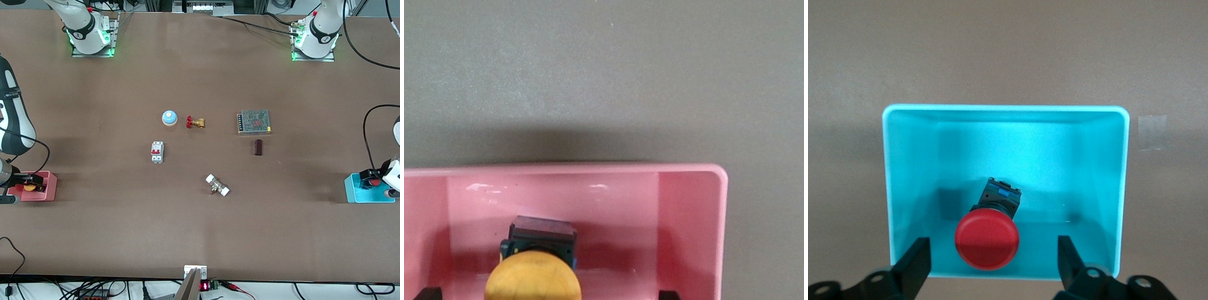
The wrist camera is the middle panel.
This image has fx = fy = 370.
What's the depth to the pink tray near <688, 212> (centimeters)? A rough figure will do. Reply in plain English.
The z-distance from the camera to the pink tray near <688, 212> is 19 centimeters.
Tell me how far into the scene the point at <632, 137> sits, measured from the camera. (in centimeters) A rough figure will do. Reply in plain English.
The point at <632, 137> appears at a camera distance of 22 centimeters.
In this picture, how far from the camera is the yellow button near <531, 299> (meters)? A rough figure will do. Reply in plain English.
The yellow button near <531, 299> lies at roughly 0.14 meters from the camera.
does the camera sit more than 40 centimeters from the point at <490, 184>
no
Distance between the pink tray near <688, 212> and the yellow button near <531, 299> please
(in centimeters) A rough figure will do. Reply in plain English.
Straight-line distance, the pink tray near <688, 212> to the yellow button near <531, 299>: 9 centimeters.
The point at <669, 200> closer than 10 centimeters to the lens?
no
